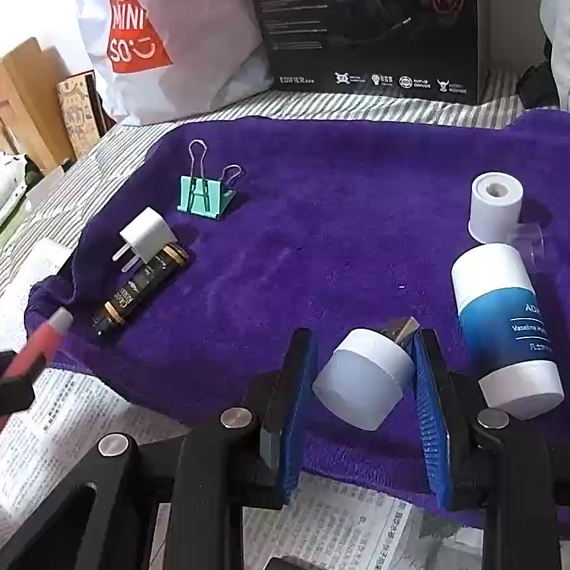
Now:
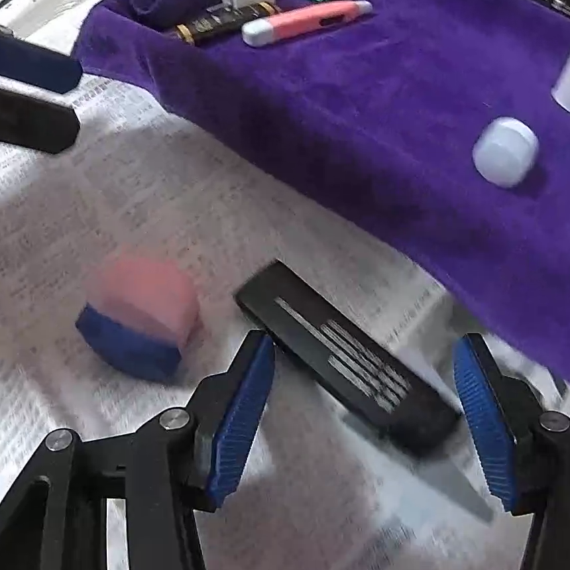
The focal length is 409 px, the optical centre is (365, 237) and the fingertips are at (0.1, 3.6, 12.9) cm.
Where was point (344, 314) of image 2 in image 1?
out of view
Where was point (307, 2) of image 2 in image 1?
[206, 223]
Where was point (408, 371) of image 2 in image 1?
out of view
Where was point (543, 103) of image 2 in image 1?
[460, 246]
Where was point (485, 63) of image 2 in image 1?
[391, 226]
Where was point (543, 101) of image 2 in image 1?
[460, 243]
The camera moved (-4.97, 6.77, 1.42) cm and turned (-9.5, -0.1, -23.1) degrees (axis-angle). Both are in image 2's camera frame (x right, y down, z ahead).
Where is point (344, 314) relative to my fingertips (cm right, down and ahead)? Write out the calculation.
Match in image 1: out of view, so can't triangulate
Depth ≈ 12.5 cm
Right of the camera = (x - centre x) × depth / focal length = (344 - 365) × 12.5 / 409 = -0.6 cm
Down from the camera = (y - centre y) × depth / focal length = (314 - 237) × 12.5 / 409 = 2.4 cm
Offset = (right, down, depth) - fingertips = (-0.6, 2.4, 12.5) - (0.1, 3.6, 12.9) = (-0.7, -1.2, -0.4) cm
Would the fingertips close on that exact spot? maybe
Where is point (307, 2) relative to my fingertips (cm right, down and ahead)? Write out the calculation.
Match in image 1: (206, 223)
Lens distortion: too large to triangulate
Depth ≈ 25.1 cm
Right of the camera ≈ -4.0 cm
Down from the camera ≈ -16.4 cm
Offset = (right, down, depth) - fingertips = (-4.0, -16.4, 25.1) - (0.1, 3.6, 12.9) = (-4.1, -20.0, 12.2) cm
Would the fingertips close on that exact spot? no
